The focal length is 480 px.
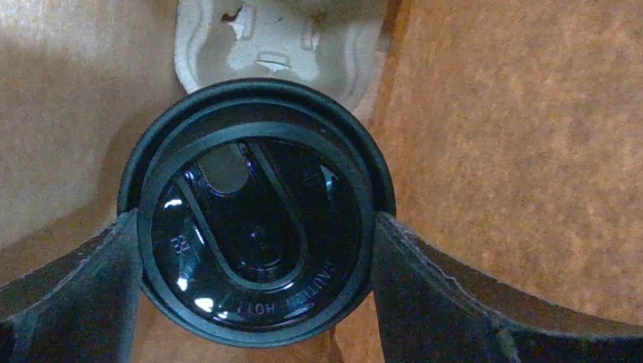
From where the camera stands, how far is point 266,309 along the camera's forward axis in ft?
0.482

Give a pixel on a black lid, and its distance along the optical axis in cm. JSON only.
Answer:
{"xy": [256, 206], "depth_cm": 14.2}

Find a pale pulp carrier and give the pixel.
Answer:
(280,9)

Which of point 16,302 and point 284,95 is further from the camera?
point 284,95

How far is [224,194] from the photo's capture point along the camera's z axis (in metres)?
0.140

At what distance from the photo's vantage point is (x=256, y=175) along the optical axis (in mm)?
140

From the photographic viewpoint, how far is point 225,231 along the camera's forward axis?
0.462 feet

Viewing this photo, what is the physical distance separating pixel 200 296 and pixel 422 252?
0.069m

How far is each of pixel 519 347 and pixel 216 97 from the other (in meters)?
0.111

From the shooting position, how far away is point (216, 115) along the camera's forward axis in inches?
5.47

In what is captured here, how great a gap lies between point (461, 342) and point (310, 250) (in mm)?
80

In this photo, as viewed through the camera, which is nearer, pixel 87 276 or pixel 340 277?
pixel 87 276

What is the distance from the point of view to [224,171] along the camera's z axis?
0.139 m

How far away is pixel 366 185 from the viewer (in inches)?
5.58

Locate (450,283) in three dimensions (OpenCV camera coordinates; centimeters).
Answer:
(2.3, 1.9, 9.3)

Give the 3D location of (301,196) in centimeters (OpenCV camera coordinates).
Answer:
(-0.6, 0.4, 14.2)

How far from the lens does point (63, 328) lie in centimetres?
6.5

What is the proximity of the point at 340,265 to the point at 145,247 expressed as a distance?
5.9 cm

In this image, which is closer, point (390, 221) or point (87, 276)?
point (87, 276)
